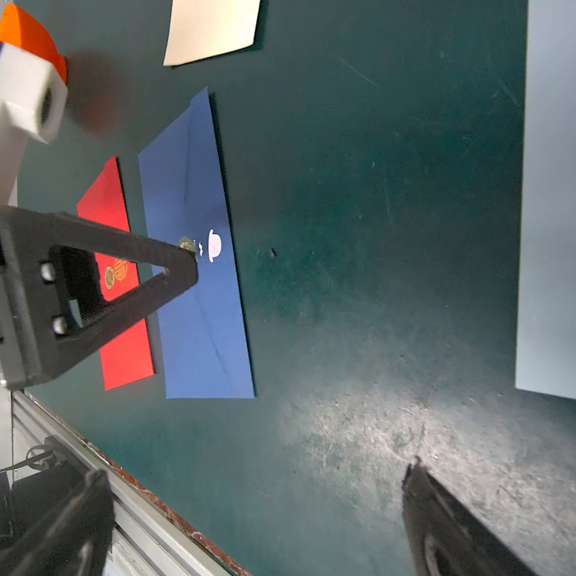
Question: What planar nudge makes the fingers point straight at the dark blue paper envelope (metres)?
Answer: 0.055 to the left; 0.020 up

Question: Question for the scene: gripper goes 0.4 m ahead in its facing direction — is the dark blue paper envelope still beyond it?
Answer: Nope.

